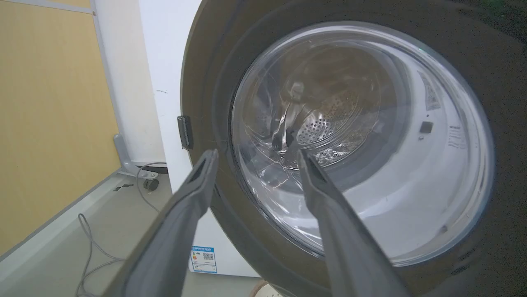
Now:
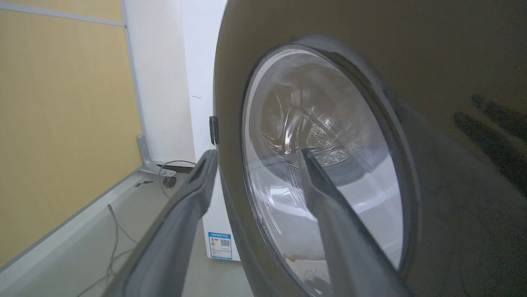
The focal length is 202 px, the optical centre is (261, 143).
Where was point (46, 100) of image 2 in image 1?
[0, 99]
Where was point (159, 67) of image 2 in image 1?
[134, 58]
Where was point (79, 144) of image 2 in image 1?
[43, 148]
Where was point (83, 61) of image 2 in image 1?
[44, 53]
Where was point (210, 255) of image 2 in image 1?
[192, 270]
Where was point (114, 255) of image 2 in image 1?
[87, 271]
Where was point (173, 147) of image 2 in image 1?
[155, 147]
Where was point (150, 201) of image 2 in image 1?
[129, 207]
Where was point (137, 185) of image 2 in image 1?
[116, 188]
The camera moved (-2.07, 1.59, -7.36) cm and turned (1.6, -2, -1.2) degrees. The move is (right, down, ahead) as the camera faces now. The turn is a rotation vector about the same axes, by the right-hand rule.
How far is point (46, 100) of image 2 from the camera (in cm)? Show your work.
Same point in image 1: (0, 99)
Lens distortion: too large to triangulate
Depth by eye ≈ 61.6 cm
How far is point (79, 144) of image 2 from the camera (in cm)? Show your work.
Same point in image 1: (43, 148)
Lens distortion: too large to triangulate
Depth by eye ≈ 74.3 cm
